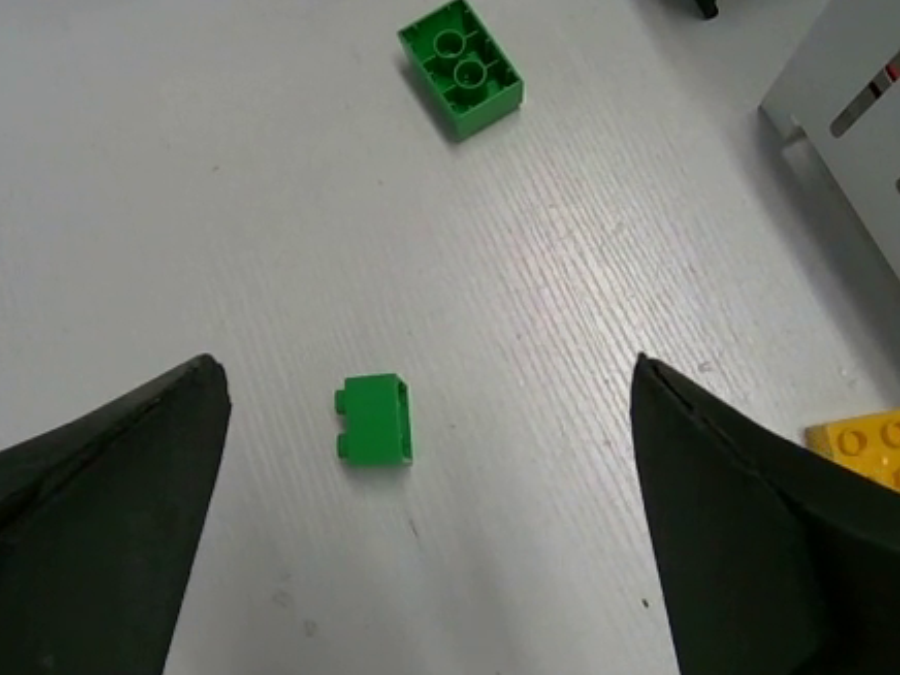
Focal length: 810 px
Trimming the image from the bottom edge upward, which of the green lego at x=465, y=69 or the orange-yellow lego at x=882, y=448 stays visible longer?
The green lego

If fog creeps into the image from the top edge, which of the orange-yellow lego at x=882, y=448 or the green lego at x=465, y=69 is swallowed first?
The green lego

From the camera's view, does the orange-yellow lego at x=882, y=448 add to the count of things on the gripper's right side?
Yes

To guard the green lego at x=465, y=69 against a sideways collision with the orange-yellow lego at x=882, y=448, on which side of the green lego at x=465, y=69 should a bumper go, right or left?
Right

